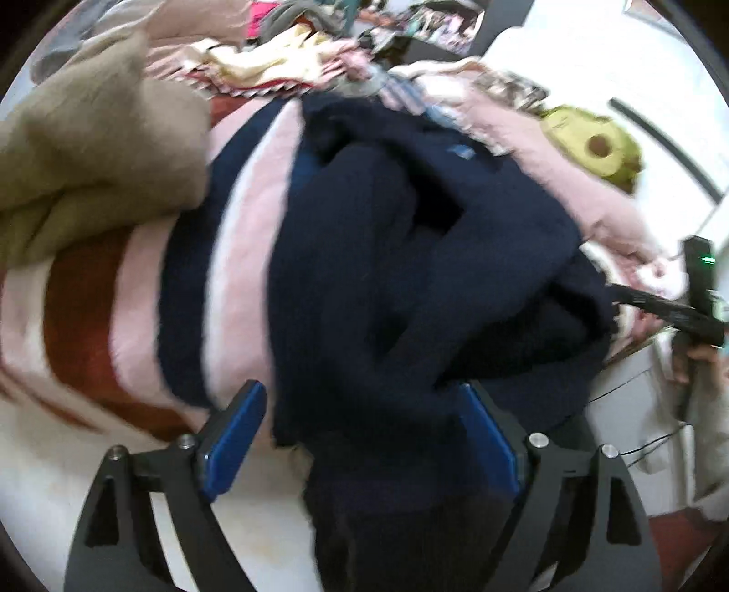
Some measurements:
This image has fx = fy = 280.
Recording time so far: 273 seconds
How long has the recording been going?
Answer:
It has been going for 273 seconds.
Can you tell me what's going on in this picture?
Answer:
A gripper's two jaws with blue pads are at a dark navy garment draped over the edge of a striped bed, with other clothes and fabrics piled around and another device held by a hand at the right.
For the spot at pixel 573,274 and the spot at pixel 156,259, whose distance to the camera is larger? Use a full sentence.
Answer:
For the spot at pixel 573,274 versus the spot at pixel 156,259, the deeper object is the spot at pixel 573,274.
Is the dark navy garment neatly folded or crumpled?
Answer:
Crumpled
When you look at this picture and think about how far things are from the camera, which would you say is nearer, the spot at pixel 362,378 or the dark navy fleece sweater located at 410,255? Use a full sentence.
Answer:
Between the spot at pixel 362,378 and the dark navy fleece sweater located at 410,255, the one that comes first in depth is the spot at pixel 362,378.
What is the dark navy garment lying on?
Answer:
A striped bed cover
